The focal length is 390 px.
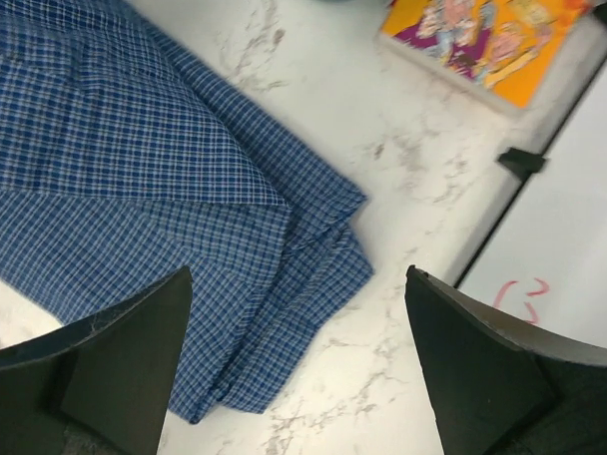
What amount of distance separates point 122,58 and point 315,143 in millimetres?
162

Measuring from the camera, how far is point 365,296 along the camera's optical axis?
34.3 centimetres

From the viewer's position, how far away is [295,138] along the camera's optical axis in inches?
12.69

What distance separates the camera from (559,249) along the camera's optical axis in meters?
0.293

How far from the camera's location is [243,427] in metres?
0.345

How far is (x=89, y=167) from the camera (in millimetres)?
269

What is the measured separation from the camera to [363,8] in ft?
1.078

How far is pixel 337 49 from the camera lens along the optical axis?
33.0 cm

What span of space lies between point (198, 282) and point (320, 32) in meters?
0.235

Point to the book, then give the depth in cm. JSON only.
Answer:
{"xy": [484, 31], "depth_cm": 30.0}

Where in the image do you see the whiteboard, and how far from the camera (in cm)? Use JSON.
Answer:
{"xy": [574, 235], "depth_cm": 29.0}

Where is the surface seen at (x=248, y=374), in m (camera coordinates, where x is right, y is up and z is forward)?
(-0.046, -0.121, 0.321)

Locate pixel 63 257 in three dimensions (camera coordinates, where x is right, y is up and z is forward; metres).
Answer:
(-0.195, -0.025, 0.314)

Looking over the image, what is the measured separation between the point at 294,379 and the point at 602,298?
0.806 ft

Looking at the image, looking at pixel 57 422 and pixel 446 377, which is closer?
pixel 57 422

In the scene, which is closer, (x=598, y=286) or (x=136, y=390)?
(x=136, y=390)

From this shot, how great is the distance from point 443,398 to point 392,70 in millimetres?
289

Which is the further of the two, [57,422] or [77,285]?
[77,285]

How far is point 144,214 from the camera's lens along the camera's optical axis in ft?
1.016
